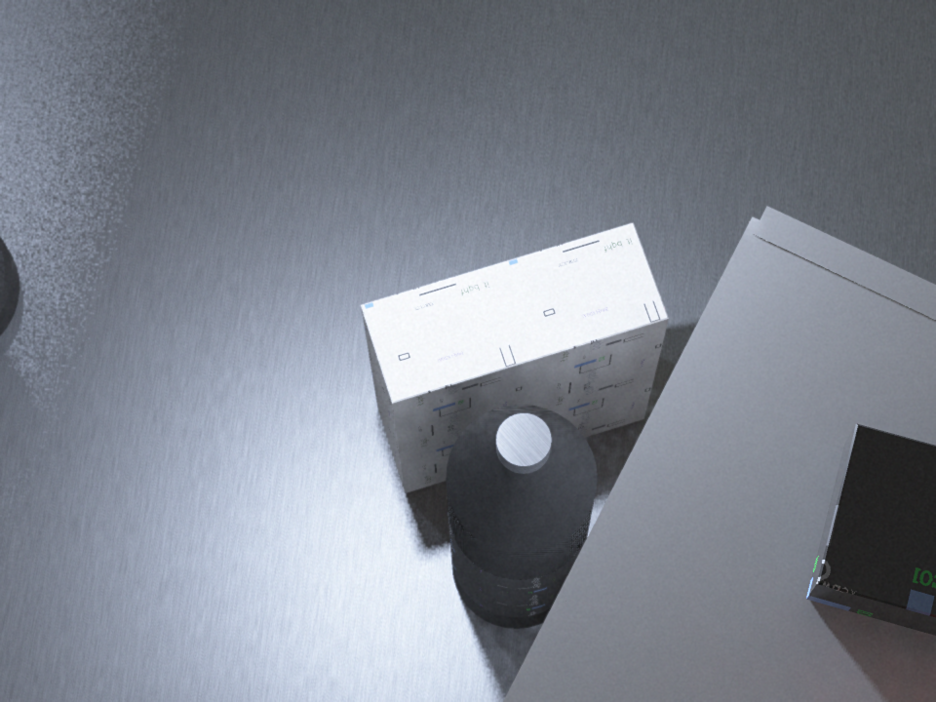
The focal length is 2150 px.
How far do you reckon the point at (36, 656) is from the bottle @ (518, 511), in m? No need to be exact.
Answer:
about 0.4 m
Report the depth value at the box @ (517, 346). Use m. No need to be exact.
Answer:
about 1.3 m
Work out how far the bottle @ (518, 511) is from the camera's viewpoint. Use m. No need to be exact.
Answer:
about 1.2 m
Find the distance between the point at (427, 477) and the box @ (517, 346). Use m. No need to be exact.
Answer:
about 0.2 m
For this image, determine the depth of the point at (598, 425). Use m. No need to be exact.
Answer:
about 1.5 m
Estimate the distance between the camera and the point at (313, 302). Use m. No need to be exact.
Answer:
about 1.5 m
